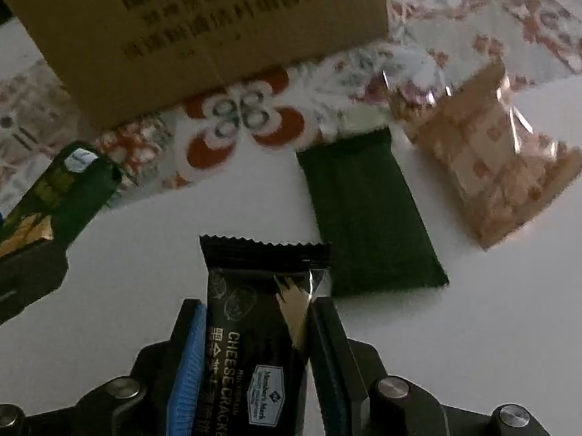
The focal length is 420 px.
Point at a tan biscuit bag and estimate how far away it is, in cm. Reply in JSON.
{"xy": [492, 158], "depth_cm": 16.2}
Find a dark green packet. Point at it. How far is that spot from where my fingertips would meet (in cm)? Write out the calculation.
Where the fingertips would meet: at (260, 312), depth ≈ 12.9 cm
Dark green packet: at (361, 220), depth ≈ 18.5 cm
Forward = object depth − fingertip depth = 18.5 − 12.9 = 5.6 cm
Right of the fingertips ≈ 4.7 cm
Down from the fingertips ≈ -2.6 cm
Total distance = √(forward² + right² + down²) = √(5.6² + 4.7² + (-2.6)²) = 7.8 cm
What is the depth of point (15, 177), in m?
0.310
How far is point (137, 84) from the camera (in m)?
0.270
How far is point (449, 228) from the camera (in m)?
0.180
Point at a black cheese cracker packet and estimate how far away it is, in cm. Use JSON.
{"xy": [251, 380], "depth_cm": 10.8}
